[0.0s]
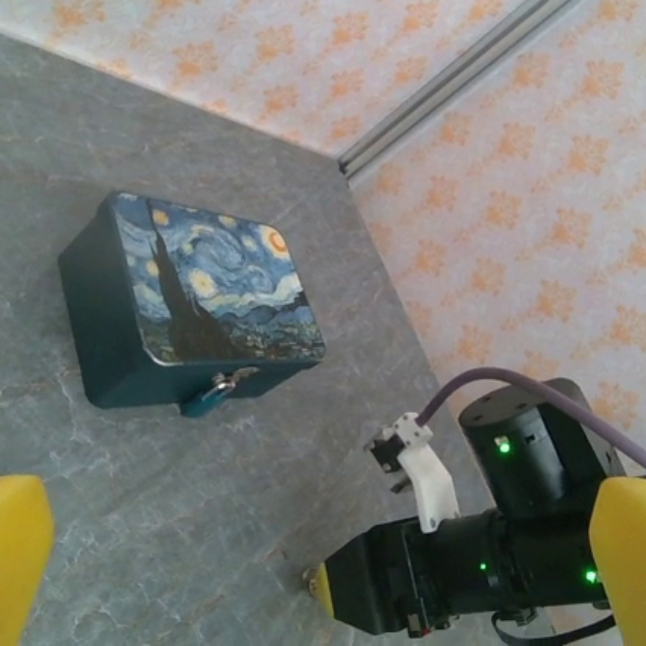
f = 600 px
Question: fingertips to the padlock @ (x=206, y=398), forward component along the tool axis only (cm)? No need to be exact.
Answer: 28cm

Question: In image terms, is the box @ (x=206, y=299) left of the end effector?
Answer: Yep

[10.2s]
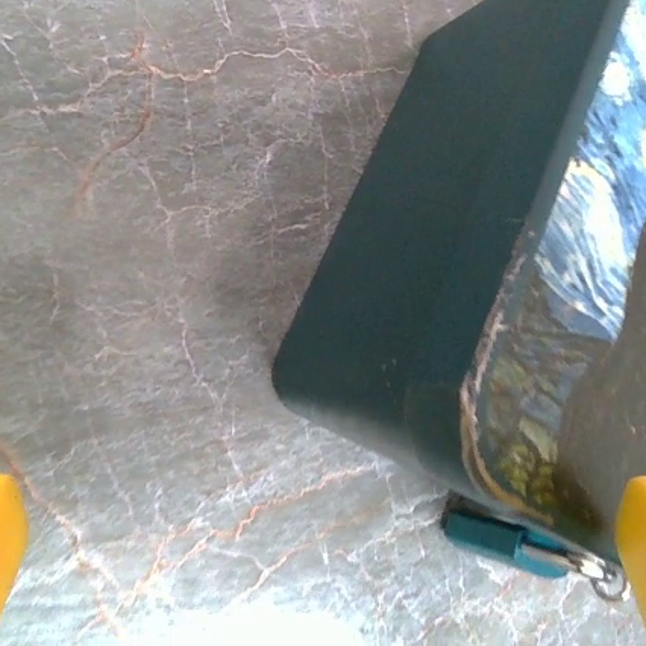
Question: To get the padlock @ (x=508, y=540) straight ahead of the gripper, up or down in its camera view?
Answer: Down

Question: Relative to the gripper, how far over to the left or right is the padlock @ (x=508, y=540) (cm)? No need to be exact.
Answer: 5cm right

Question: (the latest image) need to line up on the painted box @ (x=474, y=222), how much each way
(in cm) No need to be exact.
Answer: 3cm right / 4cm up

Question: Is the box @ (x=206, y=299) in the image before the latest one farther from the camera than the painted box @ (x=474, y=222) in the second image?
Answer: Yep

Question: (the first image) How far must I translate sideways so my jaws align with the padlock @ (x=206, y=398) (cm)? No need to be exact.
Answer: 8cm left

